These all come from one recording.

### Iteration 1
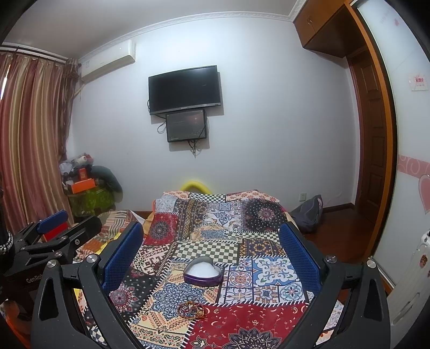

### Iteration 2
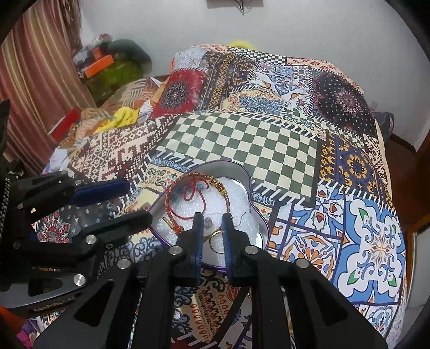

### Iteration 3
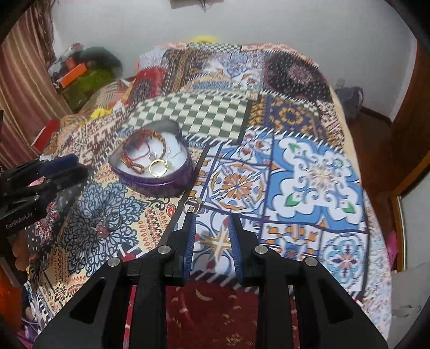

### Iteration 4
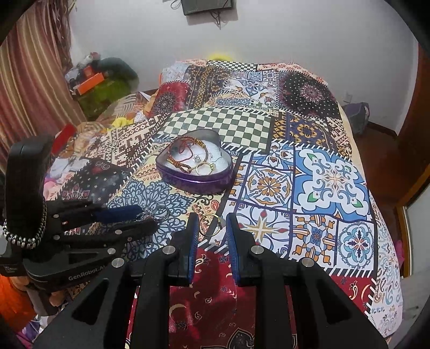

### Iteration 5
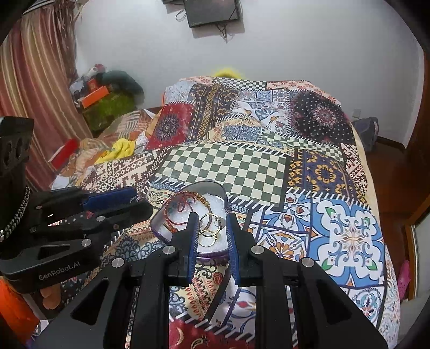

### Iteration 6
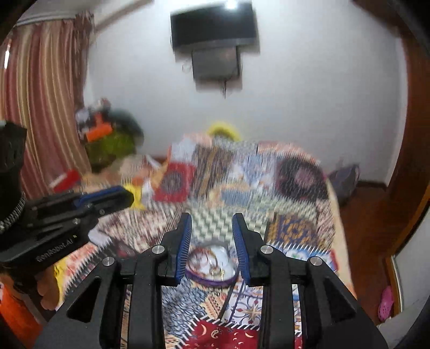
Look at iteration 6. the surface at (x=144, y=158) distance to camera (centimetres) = 112.9
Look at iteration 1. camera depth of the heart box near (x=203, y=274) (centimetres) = 39.3
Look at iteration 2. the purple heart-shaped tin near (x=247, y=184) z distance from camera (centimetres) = 14.8
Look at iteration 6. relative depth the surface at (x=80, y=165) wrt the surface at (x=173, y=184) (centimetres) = 77.4
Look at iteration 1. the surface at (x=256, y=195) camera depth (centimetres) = 100.6
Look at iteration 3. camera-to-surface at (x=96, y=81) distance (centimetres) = 112.2
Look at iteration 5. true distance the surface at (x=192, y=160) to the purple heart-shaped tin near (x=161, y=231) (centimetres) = 14.4
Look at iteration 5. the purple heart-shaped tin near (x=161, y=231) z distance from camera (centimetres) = 17.1
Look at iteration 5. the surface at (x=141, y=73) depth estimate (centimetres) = 133.9
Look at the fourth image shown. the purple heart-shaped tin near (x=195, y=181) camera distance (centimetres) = 19.7
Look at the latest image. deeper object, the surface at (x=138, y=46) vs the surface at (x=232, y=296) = surface at (x=138, y=46)
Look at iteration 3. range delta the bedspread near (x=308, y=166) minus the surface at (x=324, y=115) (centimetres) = -19.7
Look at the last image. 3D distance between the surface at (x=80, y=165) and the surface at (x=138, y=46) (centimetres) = 146.8
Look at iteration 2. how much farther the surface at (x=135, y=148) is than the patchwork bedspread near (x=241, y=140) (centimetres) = 3.2
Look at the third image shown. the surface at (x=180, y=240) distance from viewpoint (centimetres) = 8.7
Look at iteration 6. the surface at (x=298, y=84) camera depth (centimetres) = 109.1
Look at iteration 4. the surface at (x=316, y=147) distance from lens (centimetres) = 24.3
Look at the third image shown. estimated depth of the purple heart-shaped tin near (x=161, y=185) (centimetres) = 16.2
